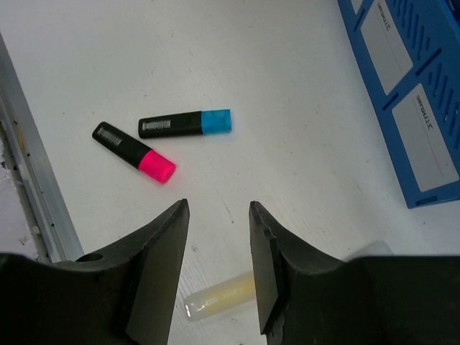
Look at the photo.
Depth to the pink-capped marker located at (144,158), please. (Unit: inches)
11.8 inches
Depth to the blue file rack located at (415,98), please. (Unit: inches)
9.7 inches
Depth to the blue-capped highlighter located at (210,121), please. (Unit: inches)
12.1 inches
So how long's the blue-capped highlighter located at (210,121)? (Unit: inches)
4.2 inches
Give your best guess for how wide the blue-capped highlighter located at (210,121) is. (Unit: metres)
0.025 metres
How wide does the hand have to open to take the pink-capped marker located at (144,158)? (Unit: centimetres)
2.5 centimetres
